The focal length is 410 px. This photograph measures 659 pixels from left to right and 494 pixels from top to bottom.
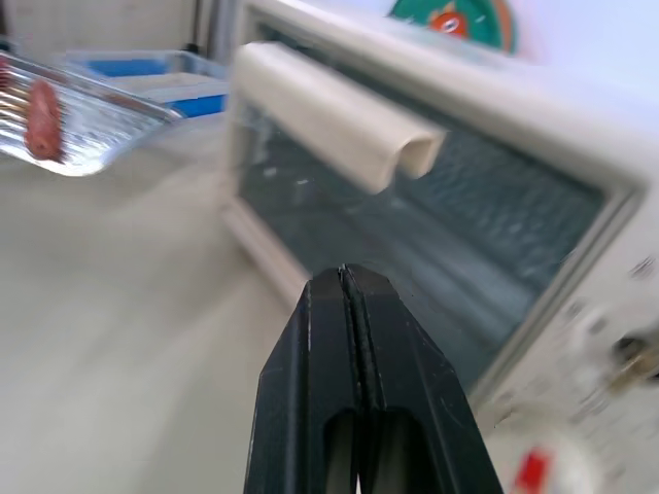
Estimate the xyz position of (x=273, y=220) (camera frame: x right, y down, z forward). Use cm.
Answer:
(-4.0, -2.0, 31.6)

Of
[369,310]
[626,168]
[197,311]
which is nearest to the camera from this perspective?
[369,310]

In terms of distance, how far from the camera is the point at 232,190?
33.9cm

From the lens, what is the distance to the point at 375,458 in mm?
61

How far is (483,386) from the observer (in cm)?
19.3

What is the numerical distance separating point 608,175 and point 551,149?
21 mm

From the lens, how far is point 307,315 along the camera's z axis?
0.235 ft

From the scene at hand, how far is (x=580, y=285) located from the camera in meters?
0.151

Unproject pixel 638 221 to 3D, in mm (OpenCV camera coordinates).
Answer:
(103, -8, 132)

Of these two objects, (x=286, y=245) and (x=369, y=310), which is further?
(x=286, y=245)

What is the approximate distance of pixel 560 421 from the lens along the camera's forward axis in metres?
0.161

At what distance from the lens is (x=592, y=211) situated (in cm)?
15.2

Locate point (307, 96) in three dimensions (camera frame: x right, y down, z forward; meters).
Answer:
(-0.008, -0.073, 0.196)

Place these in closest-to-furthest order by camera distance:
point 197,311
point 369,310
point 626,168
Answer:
point 369,310, point 626,168, point 197,311

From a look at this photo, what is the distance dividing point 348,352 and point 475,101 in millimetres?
140

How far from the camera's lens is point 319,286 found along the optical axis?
0.264 ft

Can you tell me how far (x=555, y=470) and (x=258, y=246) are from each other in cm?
22.6

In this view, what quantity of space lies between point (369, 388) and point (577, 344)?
12.9cm

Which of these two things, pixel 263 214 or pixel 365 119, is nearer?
pixel 365 119

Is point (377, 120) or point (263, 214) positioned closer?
point (377, 120)

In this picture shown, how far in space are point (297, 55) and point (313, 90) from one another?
5.9cm

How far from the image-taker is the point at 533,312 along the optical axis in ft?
0.557

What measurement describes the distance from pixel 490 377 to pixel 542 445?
0.110 ft
